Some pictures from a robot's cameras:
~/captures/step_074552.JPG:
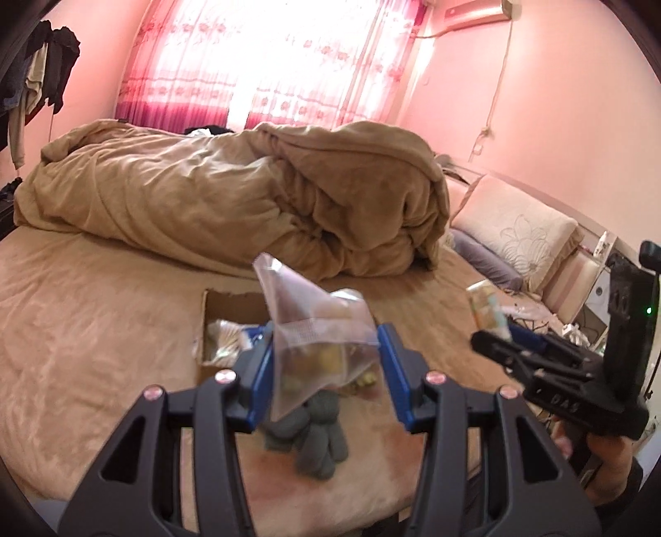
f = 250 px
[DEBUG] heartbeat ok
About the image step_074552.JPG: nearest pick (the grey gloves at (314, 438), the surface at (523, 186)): the grey gloves at (314, 438)
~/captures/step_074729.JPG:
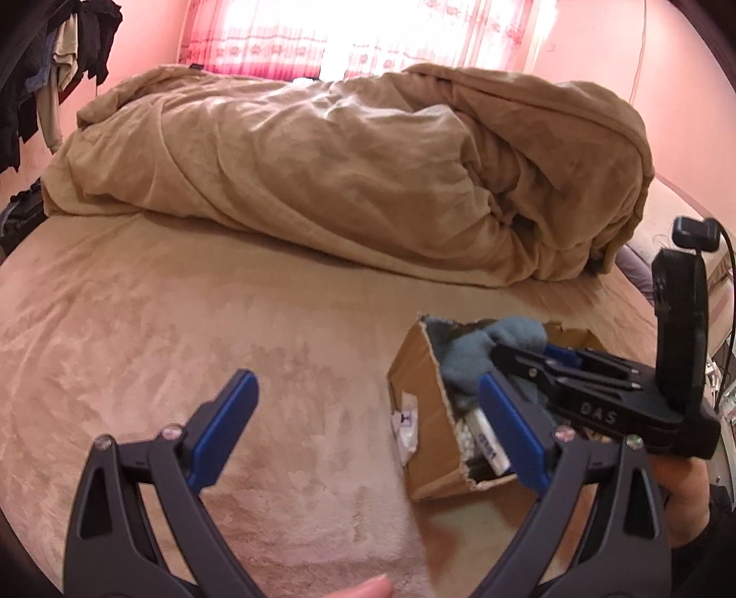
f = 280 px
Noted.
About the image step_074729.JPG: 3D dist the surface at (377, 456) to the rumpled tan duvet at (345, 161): 29.7 centimeters
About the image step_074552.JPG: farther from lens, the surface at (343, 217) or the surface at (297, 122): the surface at (297, 122)
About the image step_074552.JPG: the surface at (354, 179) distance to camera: 42.8 centimeters
